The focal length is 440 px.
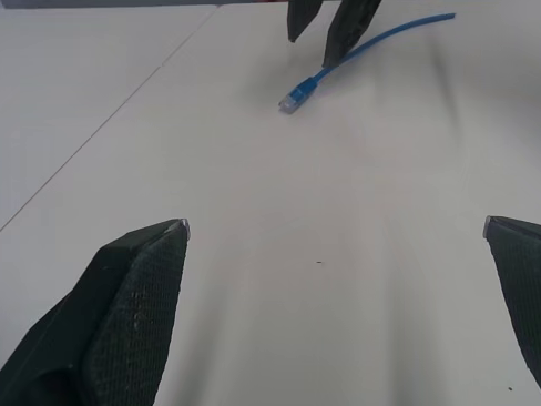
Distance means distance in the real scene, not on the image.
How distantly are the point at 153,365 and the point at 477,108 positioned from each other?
1.011ft

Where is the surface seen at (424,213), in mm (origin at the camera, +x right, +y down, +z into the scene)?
(87, 6, 243)

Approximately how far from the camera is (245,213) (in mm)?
258

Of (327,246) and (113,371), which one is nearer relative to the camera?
(113,371)

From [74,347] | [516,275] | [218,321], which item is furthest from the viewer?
[218,321]

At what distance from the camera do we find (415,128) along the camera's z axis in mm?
304

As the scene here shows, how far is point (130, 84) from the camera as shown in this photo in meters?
0.409

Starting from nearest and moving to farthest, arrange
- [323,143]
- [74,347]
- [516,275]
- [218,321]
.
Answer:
[74,347], [516,275], [218,321], [323,143]

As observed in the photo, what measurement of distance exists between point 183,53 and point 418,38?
23.3 cm

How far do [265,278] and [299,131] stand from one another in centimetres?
13.0

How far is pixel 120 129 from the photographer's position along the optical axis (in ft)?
1.153

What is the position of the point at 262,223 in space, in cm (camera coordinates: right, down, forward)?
(-0.4, 1.2, 25.1)

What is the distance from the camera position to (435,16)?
1.410ft

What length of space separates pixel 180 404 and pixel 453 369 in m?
0.114

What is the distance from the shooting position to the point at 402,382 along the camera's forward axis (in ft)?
0.584

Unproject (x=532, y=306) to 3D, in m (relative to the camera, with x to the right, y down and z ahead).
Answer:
(0.050, 0.020, 0.079)

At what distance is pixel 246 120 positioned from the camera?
332 mm

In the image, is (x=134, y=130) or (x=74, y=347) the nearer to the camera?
(x=74, y=347)

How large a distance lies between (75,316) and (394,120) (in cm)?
28.5

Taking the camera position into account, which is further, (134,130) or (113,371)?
(134,130)

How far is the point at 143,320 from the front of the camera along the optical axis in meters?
0.077

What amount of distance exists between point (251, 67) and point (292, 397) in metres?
0.301

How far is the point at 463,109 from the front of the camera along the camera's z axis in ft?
1.032
